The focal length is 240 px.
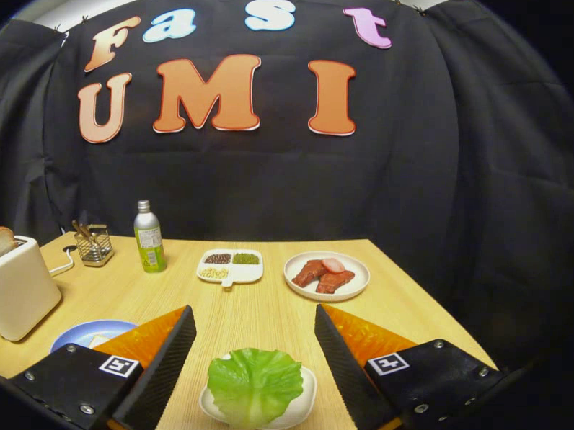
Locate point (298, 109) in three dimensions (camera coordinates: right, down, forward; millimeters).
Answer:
(47, -381, 681)

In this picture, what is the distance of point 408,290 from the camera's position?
47.4 cm

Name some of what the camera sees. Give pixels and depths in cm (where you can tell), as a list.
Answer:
- wire holder [94,244]
- leafy greens [254,384]
- meat plate [326,276]: 51.0 cm
- small white tray [302,408]
- divided dish [229,266]: 54.5 cm
- blue plate [81,335]: 21.3 cm

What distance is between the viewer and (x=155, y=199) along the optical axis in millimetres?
757

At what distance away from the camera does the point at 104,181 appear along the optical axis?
0.723 m

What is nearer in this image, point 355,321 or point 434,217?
point 355,321

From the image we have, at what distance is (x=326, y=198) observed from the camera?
797 millimetres

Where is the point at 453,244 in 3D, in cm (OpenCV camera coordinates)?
(65.4, 13.0, 74.6)

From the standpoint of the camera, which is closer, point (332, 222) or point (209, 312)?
point (209, 312)

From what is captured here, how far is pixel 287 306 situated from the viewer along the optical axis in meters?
0.432

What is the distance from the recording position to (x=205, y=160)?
28.41 inches

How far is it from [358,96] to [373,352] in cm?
81.4

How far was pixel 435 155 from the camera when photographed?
2.353 feet

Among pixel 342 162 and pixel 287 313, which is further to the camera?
pixel 342 162

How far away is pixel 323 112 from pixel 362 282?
1.921ft

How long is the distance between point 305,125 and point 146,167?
1.883 ft

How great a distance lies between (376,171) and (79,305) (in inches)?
37.37

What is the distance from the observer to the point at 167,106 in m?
0.635
